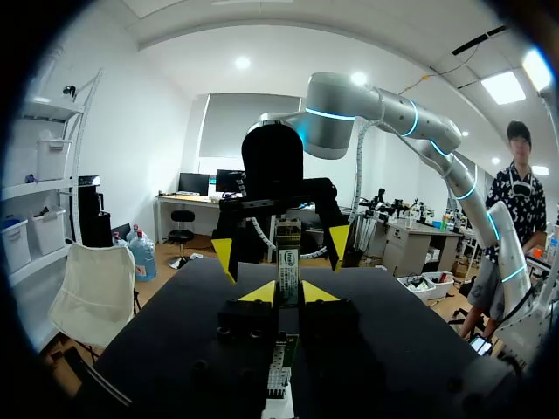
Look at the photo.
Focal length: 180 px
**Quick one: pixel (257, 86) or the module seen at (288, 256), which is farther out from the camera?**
pixel (257, 86)

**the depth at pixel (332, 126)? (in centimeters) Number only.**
29

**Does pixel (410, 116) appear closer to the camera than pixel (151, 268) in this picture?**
yes

